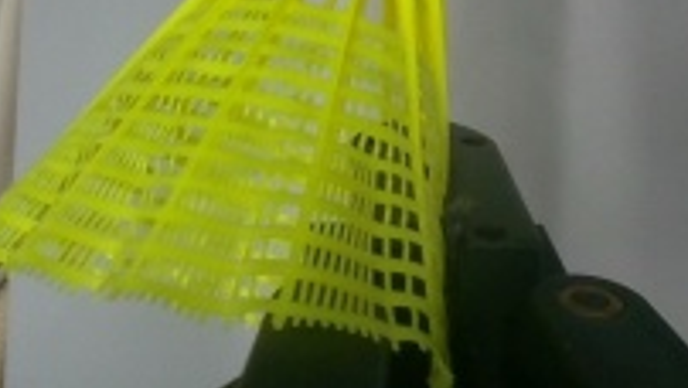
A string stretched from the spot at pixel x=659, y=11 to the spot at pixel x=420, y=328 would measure 16.1 centimeters.
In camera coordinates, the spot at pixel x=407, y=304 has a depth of 7.4 centimeters.
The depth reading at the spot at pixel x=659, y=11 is 20.0 centimeters.
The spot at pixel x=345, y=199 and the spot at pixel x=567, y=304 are 2.3 centimeters apart.
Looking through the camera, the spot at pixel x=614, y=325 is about 6.8 centimeters away.
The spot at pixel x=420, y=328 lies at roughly 7.5 centimeters from the camera.
